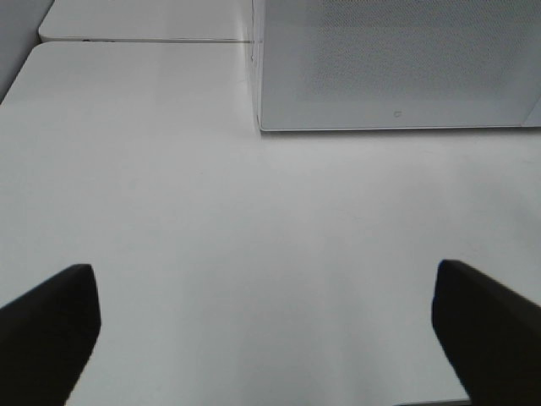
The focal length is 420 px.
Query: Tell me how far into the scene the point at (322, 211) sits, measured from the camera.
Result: Roughly 44.1 cm from the viewpoint.
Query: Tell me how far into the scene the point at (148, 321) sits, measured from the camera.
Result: Roughly 36.0 cm from the viewpoint.
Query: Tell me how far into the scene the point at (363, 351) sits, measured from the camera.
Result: Roughly 34.6 cm from the viewpoint.
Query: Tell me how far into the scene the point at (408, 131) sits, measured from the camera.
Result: Roughly 52.2 cm from the viewpoint.
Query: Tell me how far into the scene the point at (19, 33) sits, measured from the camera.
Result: Roughly 62.9 cm from the viewpoint.
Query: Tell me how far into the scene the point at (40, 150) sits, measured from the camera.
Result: Roughly 50.2 cm from the viewpoint.
